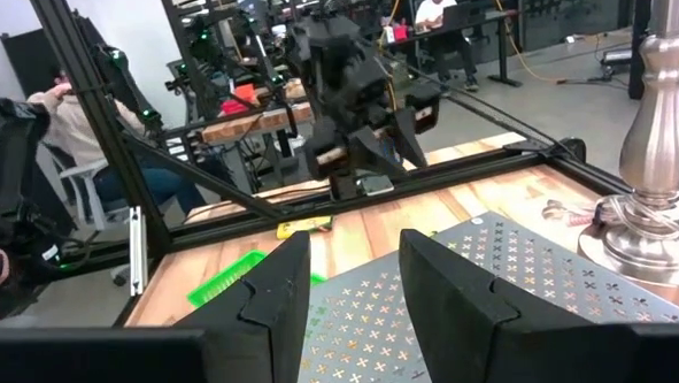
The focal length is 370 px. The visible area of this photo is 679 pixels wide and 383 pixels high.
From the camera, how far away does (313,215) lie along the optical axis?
694mm

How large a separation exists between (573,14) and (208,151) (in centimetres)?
468.5

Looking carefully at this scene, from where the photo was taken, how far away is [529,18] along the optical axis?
14.533 feet

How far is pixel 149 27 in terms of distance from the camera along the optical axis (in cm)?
334.1

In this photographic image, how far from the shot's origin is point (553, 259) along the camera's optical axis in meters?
0.272

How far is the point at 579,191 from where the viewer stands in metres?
0.586

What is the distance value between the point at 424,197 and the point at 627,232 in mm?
317

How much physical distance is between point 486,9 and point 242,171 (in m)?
3.741

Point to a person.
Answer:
(64, 120)

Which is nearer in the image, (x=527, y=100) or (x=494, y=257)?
(x=494, y=257)

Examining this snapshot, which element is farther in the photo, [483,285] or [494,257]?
[494,257]

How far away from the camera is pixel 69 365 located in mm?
34

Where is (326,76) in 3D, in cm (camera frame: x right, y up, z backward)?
(-1.6, 14.4, -47.0)

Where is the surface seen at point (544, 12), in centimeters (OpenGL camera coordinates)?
(238.4, 209.2, -441.1)

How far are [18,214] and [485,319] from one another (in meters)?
0.797

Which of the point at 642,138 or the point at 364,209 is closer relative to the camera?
the point at 642,138

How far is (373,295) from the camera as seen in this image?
0.925 ft

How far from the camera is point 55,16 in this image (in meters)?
0.534
